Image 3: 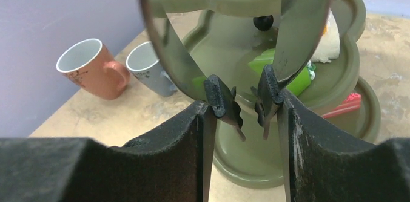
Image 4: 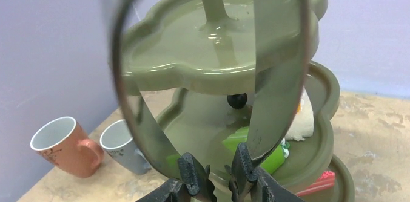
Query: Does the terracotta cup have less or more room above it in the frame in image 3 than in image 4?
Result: Less
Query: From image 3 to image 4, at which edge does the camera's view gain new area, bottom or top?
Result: Top
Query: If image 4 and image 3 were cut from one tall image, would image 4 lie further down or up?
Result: Up
